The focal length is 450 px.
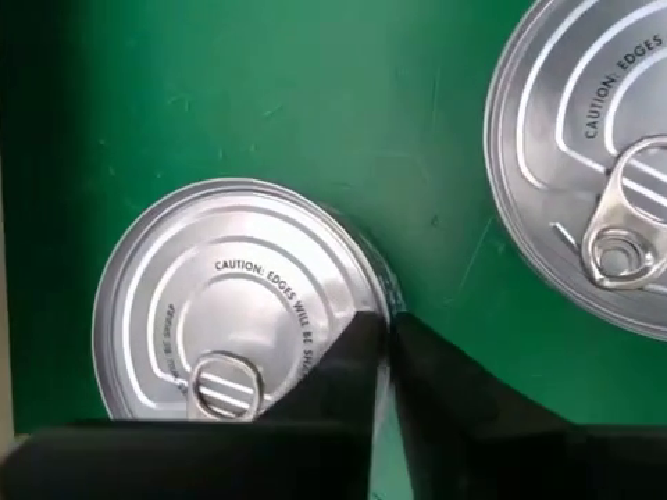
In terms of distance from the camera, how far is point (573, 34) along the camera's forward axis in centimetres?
9.2

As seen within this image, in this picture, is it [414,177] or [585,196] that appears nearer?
[585,196]

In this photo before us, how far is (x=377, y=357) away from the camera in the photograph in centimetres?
8.0

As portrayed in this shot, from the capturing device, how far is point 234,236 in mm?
115

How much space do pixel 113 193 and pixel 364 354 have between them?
0.128 metres

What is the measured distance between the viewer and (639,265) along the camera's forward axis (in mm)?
88

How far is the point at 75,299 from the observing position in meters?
0.171

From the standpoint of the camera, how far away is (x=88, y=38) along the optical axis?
168 mm

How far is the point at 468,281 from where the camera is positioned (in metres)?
0.129

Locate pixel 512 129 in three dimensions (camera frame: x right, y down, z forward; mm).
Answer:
(38, -26, 95)

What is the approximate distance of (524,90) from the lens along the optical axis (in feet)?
0.310

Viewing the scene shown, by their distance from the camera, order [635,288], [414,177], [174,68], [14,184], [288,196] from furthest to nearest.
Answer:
1. [14,184]
2. [174,68]
3. [414,177]
4. [288,196]
5. [635,288]

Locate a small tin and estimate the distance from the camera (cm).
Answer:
(238, 334), 11.5 cm

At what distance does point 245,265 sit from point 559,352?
88 millimetres

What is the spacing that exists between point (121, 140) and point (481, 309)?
13.6 cm

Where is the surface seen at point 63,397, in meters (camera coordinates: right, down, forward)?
(-0.103, 0.057, 0.173)

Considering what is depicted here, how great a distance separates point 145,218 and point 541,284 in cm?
10.9

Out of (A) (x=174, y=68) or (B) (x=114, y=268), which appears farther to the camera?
(A) (x=174, y=68)
